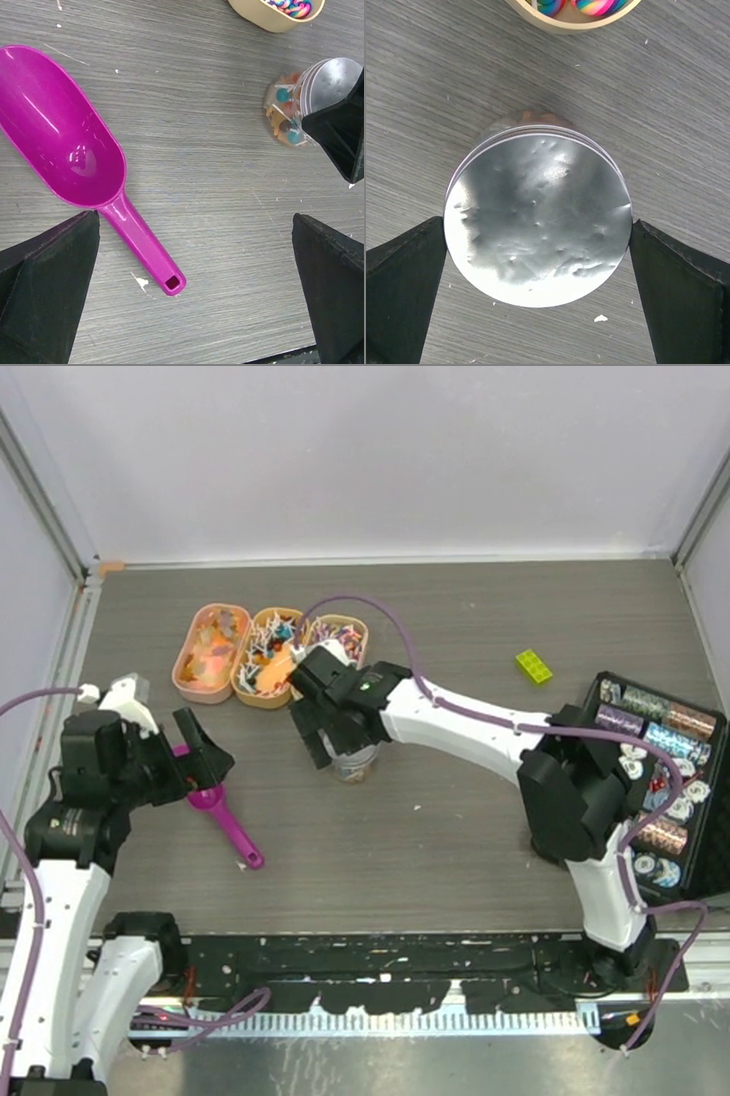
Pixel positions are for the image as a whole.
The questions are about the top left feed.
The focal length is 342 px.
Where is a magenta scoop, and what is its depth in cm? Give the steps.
Position in the image: (55, 127)
Opposite edges: (57, 196), (119, 145)
Size in the image = sqrt((119 - 57)^2 + (196 - 145)^2) = 80 px
Physical size ≈ 5.7 cm
Distance = focal length * physical size / size in the image = 342 * 5.7 / 80 = 24.4 cm
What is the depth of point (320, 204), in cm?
40.1
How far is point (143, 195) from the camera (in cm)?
30.8
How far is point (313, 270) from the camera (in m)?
0.119
